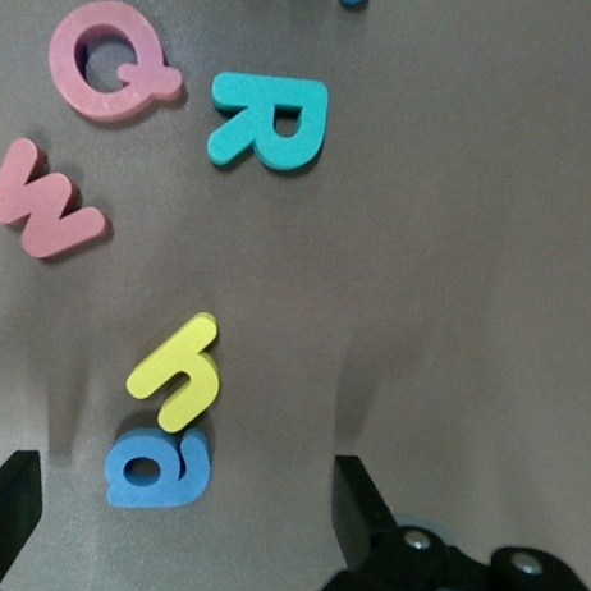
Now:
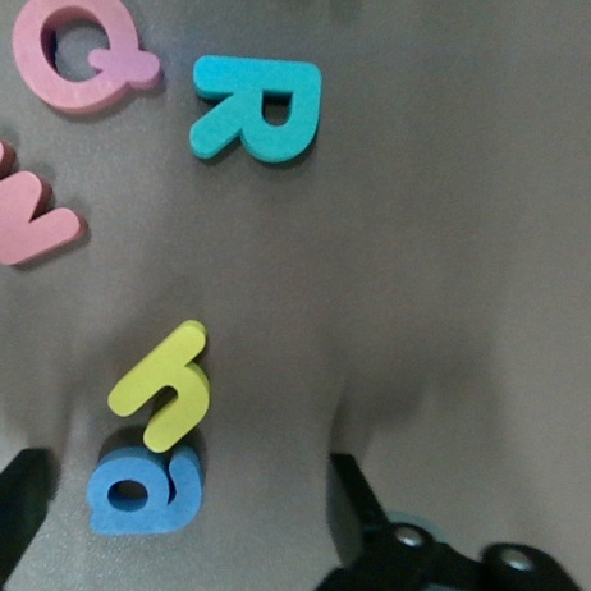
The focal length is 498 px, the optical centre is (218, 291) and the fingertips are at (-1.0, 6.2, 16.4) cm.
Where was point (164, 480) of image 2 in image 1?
[175, 458]
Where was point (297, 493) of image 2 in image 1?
[297, 473]
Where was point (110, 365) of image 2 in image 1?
[129, 351]
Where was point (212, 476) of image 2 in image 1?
[220, 455]
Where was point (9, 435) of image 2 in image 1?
[33, 415]
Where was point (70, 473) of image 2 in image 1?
[89, 451]
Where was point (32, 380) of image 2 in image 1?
[56, 364]
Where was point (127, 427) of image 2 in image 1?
[143, 409]
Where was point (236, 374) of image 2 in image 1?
[243, 362]
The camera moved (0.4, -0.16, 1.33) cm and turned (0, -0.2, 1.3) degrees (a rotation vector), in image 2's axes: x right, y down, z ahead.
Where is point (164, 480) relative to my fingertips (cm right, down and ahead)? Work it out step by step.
In image 1: (175, 458)
Lens distortion: small
Corrected for the turn = (175, 458) rotated by (0, 0.2, -1.3) degrees = (181, 459)
Disparity in y = 459 - 480 = -21 px
Pixels from centre = 459 - 291 = 168 px
Depth = (focal length * move down - pixels from centre * move ahead) / disparity = (498 * (-0.16) - 168 * 1.33) / (-21) = (-79.68 - 223.44) / (-21) = -303.12 / (-21) = 14.4 cm
Right of the camera = (x - centre x) * depth / focal length = (164 - 218) * 14.4 / 498 = -1.6 cm
Down from the camera = (y - centre y) * depth / focal length = (480 - 291) * 14.4 / 498 = 5.5 cm
From the fingertips = (right, down, depth) - fingertips = (-1.6, 5.5, 14.4) - (-1.0, 6.2, 16.4) = (-0.6, -0.7, -2.0) cm
Is that point where the fingertips would close? yes
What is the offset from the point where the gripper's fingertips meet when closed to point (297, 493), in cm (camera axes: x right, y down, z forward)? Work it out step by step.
In image 1: (297, 473)
Lens distortion: small
Corrected for the turn = (297, 473) rotated by (0, 0.2, -1.3) degrees = (303, 471)
Disparity in y = 471 - 493 = -22 px
Pixels from centre = 471 - 291 = 180 px
Depth = (focal length * move down - pixels from centre * move ahead) / disparity = (498 * (-0.16) - 180 * 1.33) / (-22) = (-79.68 - 239.4) / (-22) = -319.08 / (-22) = 14.5 cm
Right of the camera = (x - centre x) * depth / focal length = (297 - 218) * 14.5 / 498 = 2.3 cm
Down from the camera = (y - centre y) * depth / focal length = (493 - 291) * 14.5 / 498 = 5.9 cm
From the fingertips = (right, down, depth) - fingertips = (2.3, 5.9, 14.5) - (-1.0, 6.2, 16.4) = (3.3, -0.3, -1.9) cm
Is that point where the fingertips would close? maybe
